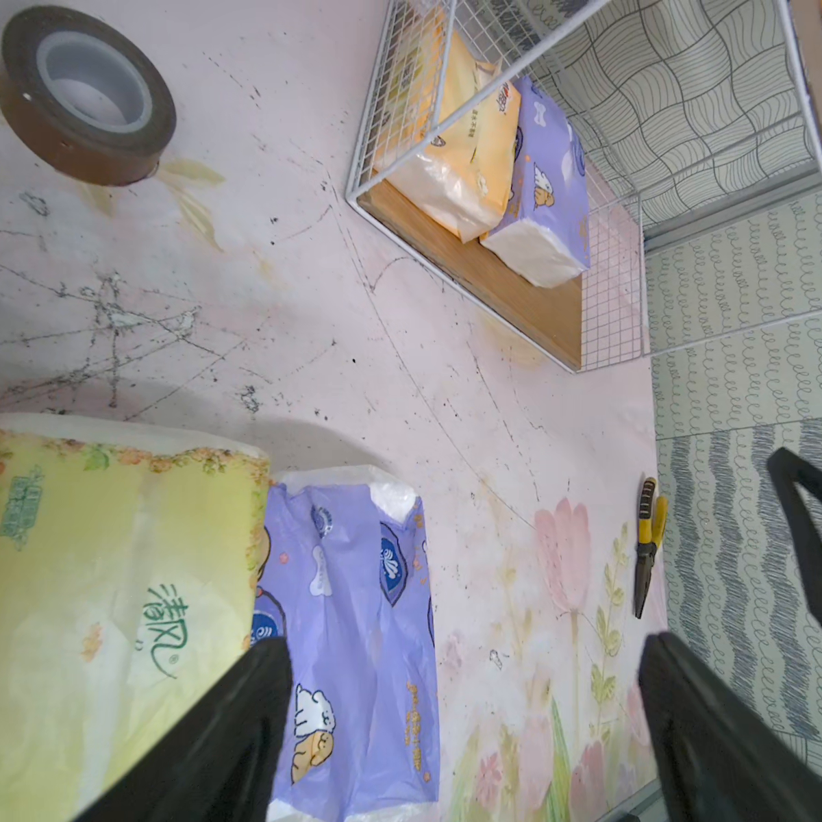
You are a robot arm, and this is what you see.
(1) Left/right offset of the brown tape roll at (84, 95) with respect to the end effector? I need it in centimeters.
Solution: left 16 cm
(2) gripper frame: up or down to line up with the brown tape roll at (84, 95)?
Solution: up
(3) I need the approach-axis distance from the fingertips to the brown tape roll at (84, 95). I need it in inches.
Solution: 7 in
